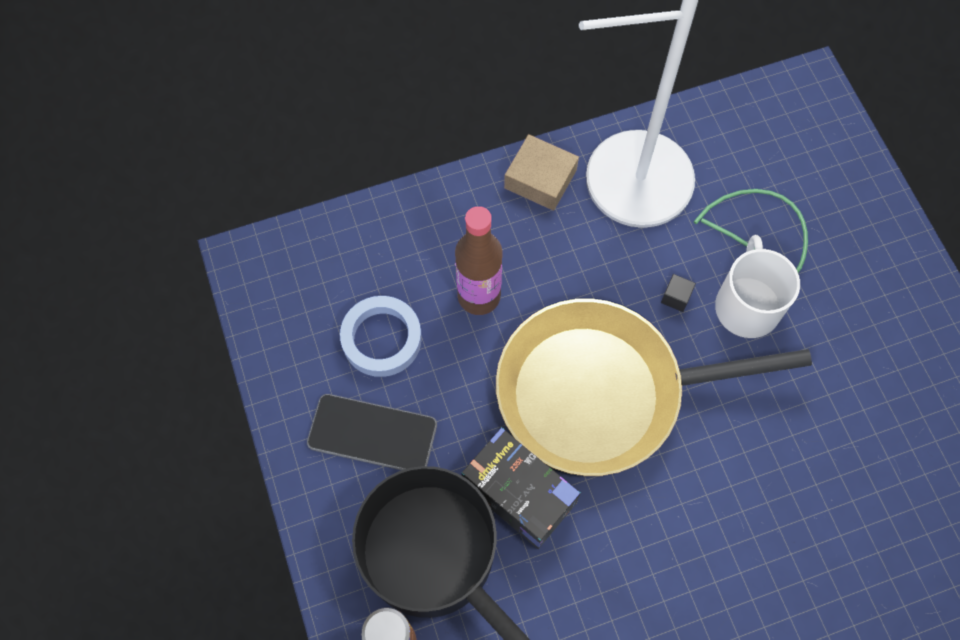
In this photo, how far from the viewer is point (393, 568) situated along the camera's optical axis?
1.286m

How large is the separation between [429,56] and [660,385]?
62.29 inches

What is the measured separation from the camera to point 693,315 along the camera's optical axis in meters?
1.416

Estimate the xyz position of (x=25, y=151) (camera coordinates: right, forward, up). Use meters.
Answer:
(-1.143, 2.589, 0.424)

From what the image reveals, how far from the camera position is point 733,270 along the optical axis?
1375 mm

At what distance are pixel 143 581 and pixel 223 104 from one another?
1197mm

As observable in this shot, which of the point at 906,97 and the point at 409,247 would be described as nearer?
the point at 409,247

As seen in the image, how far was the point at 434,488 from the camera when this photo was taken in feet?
4.343

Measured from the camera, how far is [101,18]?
107.89 inches

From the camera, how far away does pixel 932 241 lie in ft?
4.780

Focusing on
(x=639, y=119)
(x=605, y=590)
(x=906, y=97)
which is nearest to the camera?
(x=605, y=590)

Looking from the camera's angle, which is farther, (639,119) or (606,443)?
(639,119)

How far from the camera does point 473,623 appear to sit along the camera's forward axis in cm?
126.5

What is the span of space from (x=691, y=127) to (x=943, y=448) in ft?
1.868

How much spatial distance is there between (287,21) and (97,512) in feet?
4.419

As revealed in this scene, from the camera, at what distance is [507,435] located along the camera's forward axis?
1285 millimetres

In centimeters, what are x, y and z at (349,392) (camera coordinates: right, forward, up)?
(-17.5, 137.7, -9.7)
